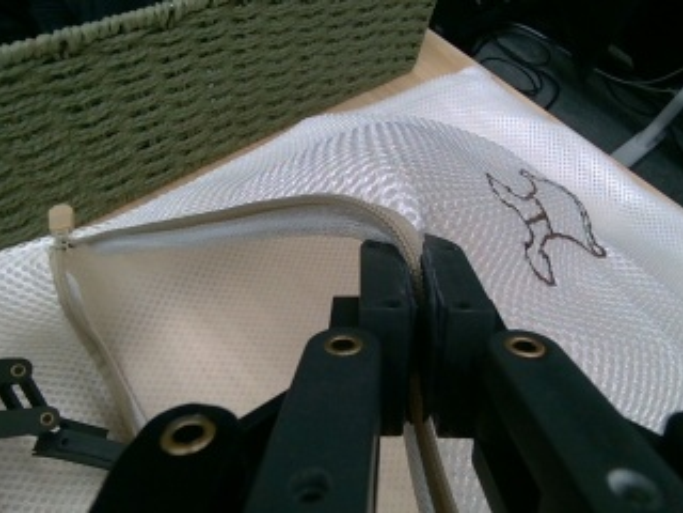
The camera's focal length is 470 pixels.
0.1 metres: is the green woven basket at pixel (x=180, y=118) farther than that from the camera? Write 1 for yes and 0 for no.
1
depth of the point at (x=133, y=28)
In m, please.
It's roughly 0.229 metres from the lens.
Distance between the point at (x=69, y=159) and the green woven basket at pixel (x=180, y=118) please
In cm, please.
It comes to 6.6 centimetres.
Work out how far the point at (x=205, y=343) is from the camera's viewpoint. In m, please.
Looks like 0.260 metres.
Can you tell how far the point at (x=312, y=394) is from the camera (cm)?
6.3 centimetres.
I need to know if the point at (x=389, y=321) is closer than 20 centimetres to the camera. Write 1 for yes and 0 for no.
1
